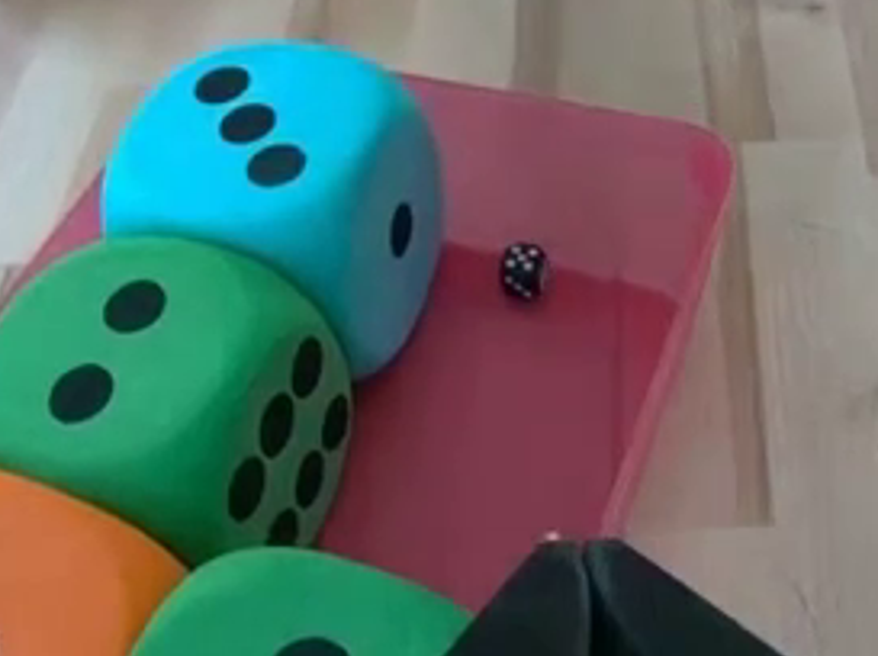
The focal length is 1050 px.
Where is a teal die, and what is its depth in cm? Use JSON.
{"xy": [274, 165], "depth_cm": 28.9}
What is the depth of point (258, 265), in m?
0.279
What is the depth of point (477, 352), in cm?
34.5
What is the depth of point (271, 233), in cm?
27.9
